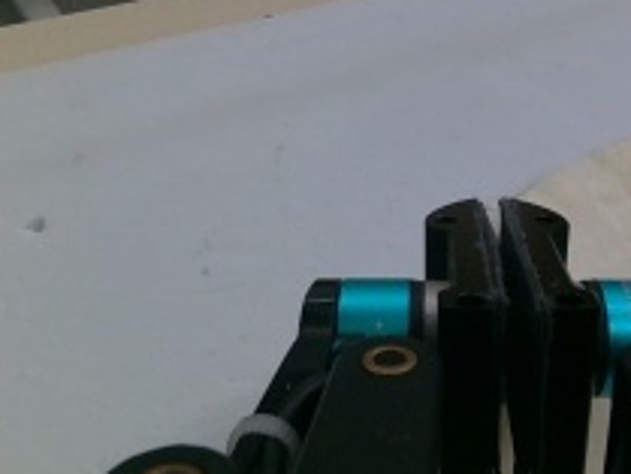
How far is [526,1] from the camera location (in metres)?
0.33

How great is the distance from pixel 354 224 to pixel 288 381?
0.15 m

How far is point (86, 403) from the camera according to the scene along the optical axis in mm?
180

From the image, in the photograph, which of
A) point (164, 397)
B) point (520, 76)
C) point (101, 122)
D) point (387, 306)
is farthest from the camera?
point (520, 76)

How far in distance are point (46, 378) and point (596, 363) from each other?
0.499 feet

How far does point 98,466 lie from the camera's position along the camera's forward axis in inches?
6.62

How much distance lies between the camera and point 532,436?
3.10 inches

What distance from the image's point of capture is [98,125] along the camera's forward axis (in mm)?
259

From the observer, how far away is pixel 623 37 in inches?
12.02

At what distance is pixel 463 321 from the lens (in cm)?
7.8

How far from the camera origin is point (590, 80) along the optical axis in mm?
280

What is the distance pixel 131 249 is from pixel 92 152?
52 millimetres

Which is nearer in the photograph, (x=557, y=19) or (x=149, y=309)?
(x=149, y=309)

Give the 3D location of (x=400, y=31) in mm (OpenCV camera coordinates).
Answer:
(41, -98, 307)

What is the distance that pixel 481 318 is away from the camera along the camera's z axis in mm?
78

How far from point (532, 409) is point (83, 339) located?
0.479ft

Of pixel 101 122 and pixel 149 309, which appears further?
pixel 101 122

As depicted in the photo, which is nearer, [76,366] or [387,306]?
[387,306]

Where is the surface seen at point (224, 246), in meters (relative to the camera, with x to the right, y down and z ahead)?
(-0.028, 0.003, 0.216)

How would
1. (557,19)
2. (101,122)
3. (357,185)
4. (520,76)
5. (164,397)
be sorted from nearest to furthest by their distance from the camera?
(164,397), (357,185), (101,122), (520,76), (557,19)

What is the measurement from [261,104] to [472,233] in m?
0.18

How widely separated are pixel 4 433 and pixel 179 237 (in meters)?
0.07

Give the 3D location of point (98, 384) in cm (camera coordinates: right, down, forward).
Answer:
(-5.6, 3.9, 18.3)
